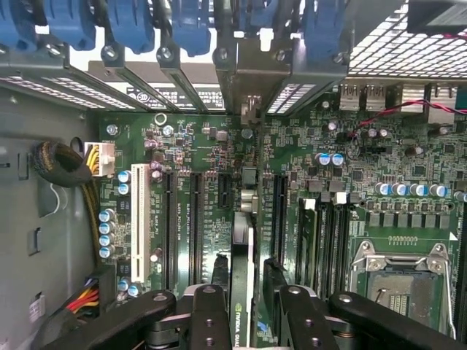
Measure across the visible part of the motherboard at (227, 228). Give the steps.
Actual size ~ 26.9 cm
Opposite edges: (101, 233), (461, 219)
Apparent size = sqrt((461 - 101)**2 + (233 - 219)**2) = 360 px
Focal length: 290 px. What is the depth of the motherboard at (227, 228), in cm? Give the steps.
Distance = focal length * actual size / apparent size = 290 * 26.9 / 360 = 21.7 cm
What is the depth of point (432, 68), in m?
0.15
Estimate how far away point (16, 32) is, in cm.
9.2
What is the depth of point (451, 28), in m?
0.08
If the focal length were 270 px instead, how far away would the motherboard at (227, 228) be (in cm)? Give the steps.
Distance = focal length * actual size / apparent size = 270 * 26.9 / 360 = 20.2 cm
